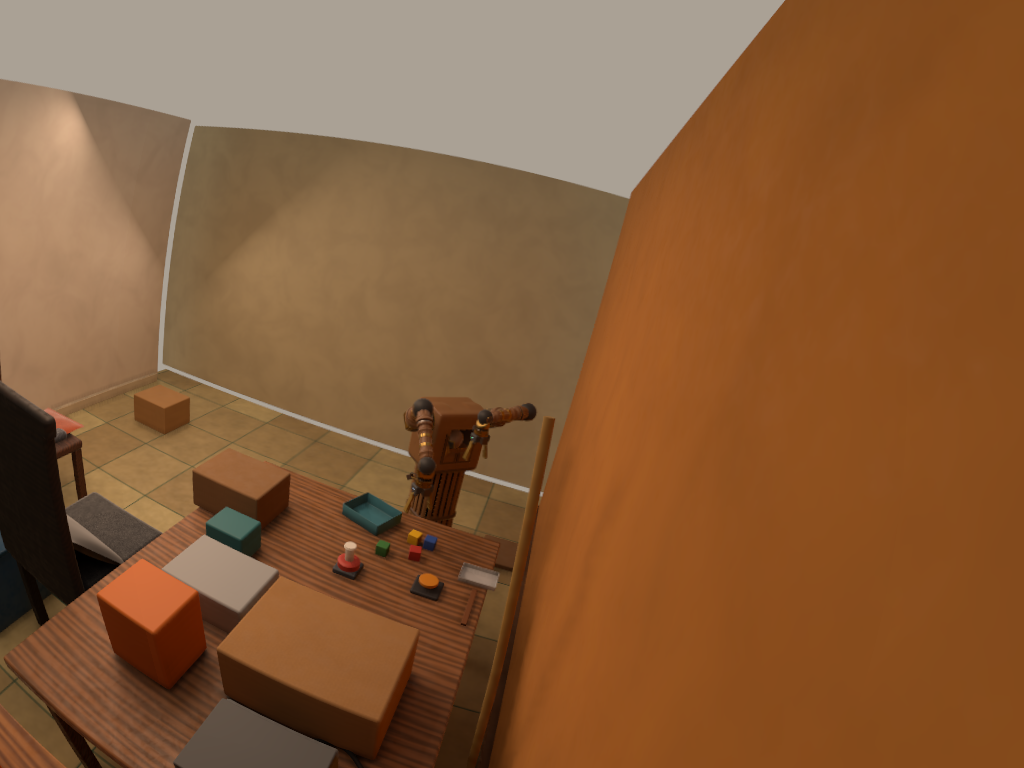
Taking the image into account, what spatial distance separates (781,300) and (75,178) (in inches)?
180.66

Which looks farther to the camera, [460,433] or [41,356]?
[41,356]

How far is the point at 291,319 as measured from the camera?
4.473 meters

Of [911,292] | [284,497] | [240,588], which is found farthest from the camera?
[284,497]

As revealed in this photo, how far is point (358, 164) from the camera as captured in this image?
4.034m

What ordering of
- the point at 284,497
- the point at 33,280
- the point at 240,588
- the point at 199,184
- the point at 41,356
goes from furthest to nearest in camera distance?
the point at 199,184 → the point at 41,356 → the point at 33,280 → the point at 284,497 → the point at 240,588

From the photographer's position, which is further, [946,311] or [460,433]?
[460,433]

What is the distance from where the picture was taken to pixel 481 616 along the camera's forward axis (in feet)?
9.144

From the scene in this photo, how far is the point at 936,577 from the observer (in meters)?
0.196

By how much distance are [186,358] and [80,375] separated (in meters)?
1.473

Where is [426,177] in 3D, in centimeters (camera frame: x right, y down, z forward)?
(-72.8, -175.8, 399.6)

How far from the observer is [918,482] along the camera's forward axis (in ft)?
0.782

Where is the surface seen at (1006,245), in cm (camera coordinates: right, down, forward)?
(29.2, -8.2, 18.6)

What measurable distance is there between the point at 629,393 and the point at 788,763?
1.214 meters

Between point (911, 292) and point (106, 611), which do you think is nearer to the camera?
point (911, 292)

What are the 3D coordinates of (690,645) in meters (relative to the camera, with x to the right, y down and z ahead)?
(0.203, 0.298, 0.495)

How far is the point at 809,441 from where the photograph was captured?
396 mm

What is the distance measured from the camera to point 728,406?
0.627 metres

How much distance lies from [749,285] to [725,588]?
0.417 meters

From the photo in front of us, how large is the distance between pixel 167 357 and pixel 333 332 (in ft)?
7.565

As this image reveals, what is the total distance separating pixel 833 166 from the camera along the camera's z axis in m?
0.437

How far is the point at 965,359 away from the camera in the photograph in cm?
21.7

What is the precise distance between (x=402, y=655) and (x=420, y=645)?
0.344 metres
